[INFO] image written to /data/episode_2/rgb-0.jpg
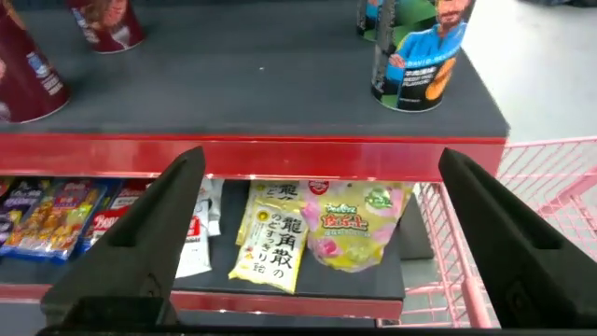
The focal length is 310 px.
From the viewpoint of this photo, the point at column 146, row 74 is 349 millimeters away.
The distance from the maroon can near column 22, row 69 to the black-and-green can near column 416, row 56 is 332 millimeters.
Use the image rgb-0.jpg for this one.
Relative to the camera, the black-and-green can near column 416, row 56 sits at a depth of 232 millimeters.
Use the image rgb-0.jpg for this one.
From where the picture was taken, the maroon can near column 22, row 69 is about 274 millimeters away.
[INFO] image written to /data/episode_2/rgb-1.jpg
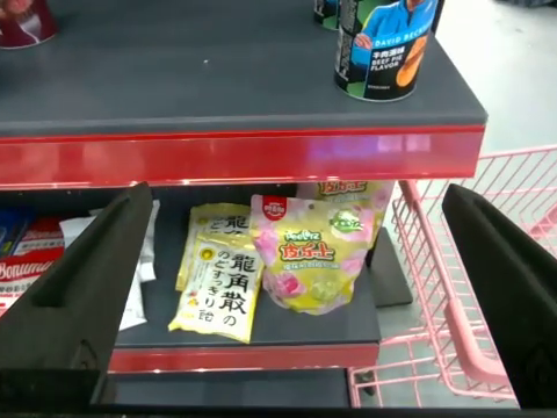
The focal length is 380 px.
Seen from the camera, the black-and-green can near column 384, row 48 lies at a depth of 270 millimeters.
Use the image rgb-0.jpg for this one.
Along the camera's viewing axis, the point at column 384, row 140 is 257 millimeters out.
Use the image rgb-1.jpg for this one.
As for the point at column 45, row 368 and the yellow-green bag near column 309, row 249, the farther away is the yellow-green bag near column 309, row 249.
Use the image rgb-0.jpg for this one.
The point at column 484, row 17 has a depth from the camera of 2289 millimeters.
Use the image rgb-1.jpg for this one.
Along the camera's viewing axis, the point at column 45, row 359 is 66 millimeters out.
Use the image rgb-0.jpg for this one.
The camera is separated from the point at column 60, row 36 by 445 millimeters.
